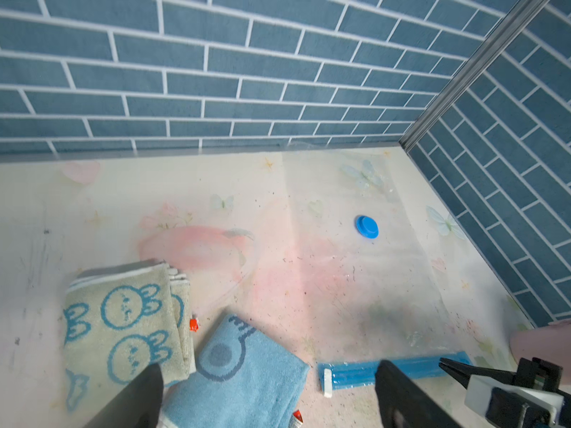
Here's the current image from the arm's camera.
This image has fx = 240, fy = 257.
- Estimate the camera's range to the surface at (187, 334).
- approx. 28.3 centimetres
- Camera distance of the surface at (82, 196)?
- approx. 34.9 centimetres
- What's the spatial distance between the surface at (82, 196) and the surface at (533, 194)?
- approx. 88.9 centimetres
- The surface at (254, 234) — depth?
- approx. 41.8 centimetres
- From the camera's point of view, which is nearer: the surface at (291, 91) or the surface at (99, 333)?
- the surface at (99, 333)
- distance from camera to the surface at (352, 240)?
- approx. 49.1 centimetres
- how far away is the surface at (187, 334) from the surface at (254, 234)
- approx. 18.4 centimetres
